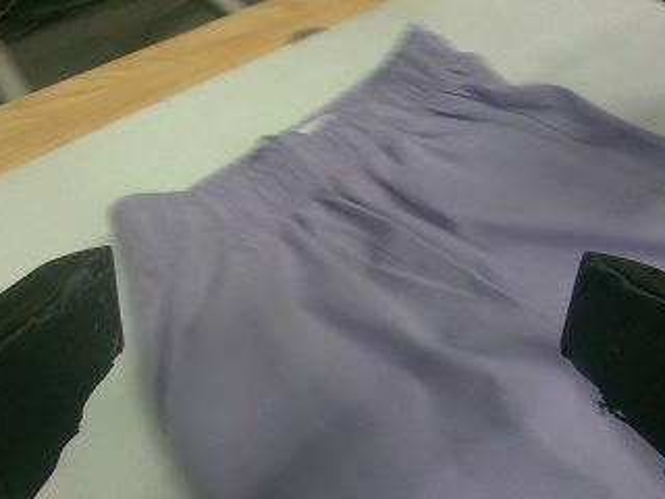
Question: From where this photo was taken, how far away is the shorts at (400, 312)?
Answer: 217 mm

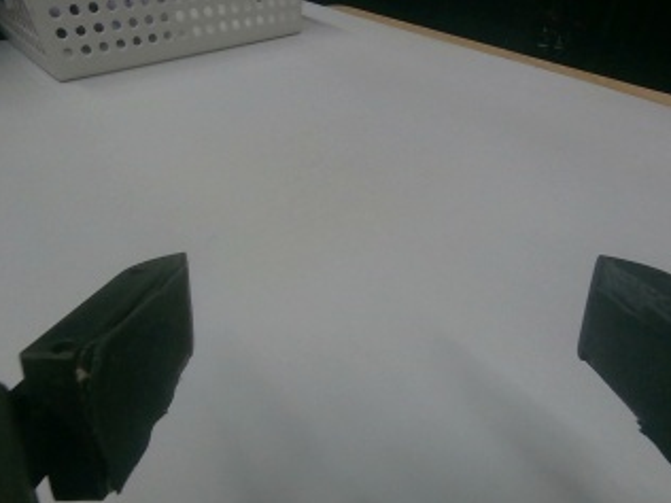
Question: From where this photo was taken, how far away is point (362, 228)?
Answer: 247 mm

